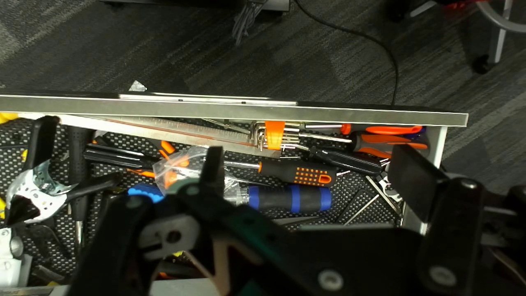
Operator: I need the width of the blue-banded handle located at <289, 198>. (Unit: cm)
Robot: 3.7 centimeters
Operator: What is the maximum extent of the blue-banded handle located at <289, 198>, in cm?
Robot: Roughly 11.5 centimeters at its longest.
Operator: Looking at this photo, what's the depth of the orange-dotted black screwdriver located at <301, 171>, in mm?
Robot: Around 402 millimeters.
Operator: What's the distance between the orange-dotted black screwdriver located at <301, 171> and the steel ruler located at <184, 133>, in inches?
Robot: 6.3 inches
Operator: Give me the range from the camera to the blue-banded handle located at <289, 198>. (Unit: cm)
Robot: Its depth is about 40.8 centimeters.
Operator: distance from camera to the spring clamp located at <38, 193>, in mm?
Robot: The camera is 358 millimeters from the spring clamp located at <38, 193>.
